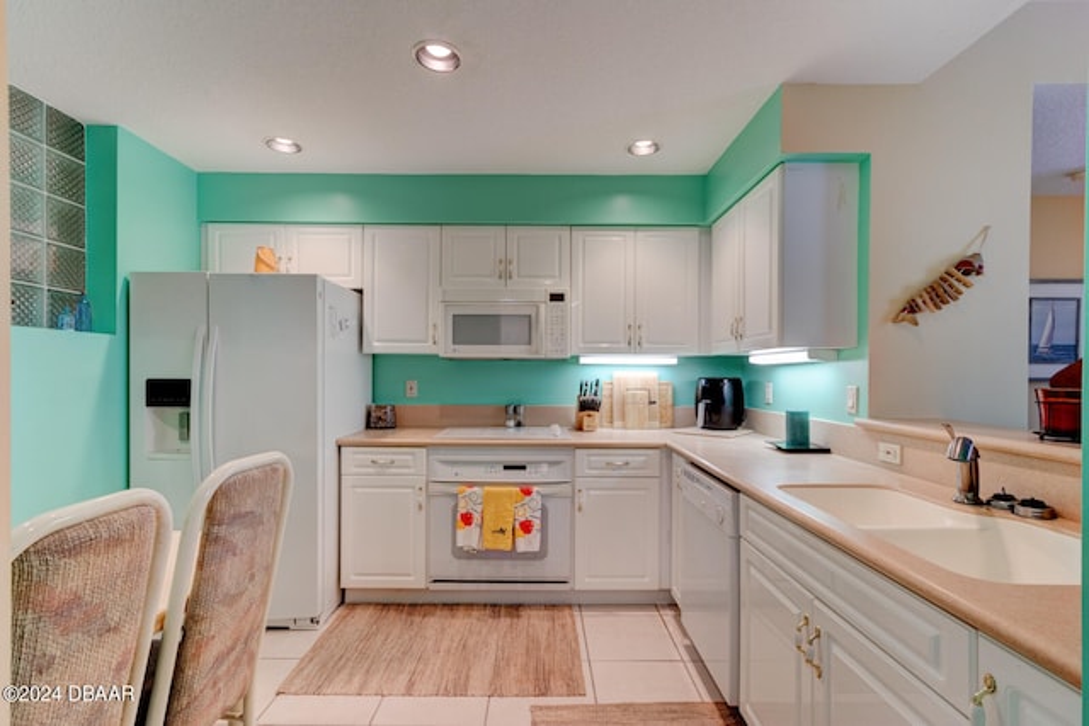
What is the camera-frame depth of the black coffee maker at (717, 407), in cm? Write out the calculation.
Edge pixels: (720, 377), (720, 431)
True size across the view: about 32.6 cm
Size in the image = 431 - 377 = 54 px
Focal length: about 490 px
Distance from the camera = focal length * true size / size in the image = 490 * 32.6 / 54 = 295.8 cm
